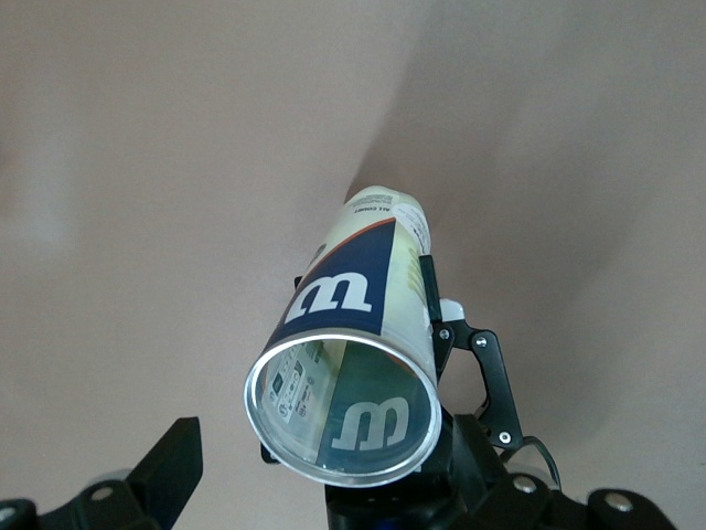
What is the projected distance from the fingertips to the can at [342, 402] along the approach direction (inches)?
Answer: 0.9 inches more.
